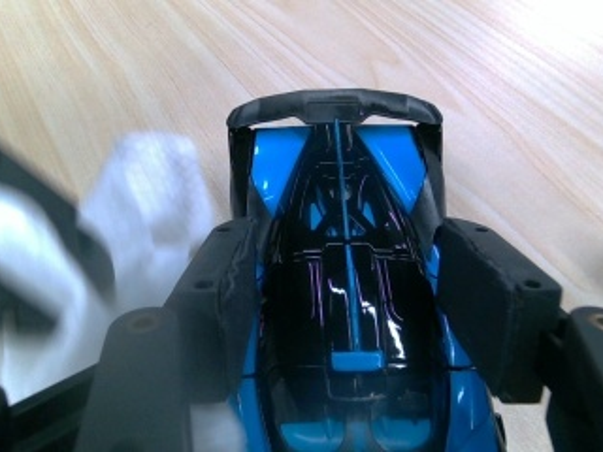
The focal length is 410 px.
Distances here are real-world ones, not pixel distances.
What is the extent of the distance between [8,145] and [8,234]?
122 millimetres

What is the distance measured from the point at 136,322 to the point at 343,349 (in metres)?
0.04

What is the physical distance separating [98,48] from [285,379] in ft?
0.65

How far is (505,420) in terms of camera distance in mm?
108

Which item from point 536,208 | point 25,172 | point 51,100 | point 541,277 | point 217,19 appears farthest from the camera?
point 217,19

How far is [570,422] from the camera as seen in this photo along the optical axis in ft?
0.19

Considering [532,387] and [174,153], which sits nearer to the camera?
[532,387]

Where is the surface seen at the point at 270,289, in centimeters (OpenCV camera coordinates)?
(-0.7, 1.4, 9.1)

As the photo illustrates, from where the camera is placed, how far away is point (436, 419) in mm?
78

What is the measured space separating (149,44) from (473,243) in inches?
7.62

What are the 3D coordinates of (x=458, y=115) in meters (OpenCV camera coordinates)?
(0.068, -0.047, 0.174)

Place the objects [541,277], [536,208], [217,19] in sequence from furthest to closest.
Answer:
[217,19]
[536,208]
[541,277]

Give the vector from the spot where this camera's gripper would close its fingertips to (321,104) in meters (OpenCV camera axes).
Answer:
(-0.006, -0.043, 0.012)

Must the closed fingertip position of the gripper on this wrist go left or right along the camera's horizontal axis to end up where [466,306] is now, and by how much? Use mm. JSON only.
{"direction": "right", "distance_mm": 20}

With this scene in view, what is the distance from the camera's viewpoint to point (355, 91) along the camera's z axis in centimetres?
12.7

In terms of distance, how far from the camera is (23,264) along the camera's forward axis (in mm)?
78

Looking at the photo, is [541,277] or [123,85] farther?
[123,85]

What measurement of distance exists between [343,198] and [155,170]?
0.09 m

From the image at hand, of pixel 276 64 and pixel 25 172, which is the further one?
pixel 276 64

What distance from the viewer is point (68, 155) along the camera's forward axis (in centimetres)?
16.9

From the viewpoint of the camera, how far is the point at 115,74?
0.20 m

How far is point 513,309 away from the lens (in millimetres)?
65

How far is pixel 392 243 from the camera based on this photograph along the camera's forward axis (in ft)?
0.30

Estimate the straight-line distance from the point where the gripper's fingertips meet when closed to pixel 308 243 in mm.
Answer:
22

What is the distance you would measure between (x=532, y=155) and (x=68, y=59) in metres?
0.22

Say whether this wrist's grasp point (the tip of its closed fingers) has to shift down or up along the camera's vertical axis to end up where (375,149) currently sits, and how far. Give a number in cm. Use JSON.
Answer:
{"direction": "up", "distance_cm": 2.8}

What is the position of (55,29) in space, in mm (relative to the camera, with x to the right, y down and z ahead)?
(-129, -103, 216)
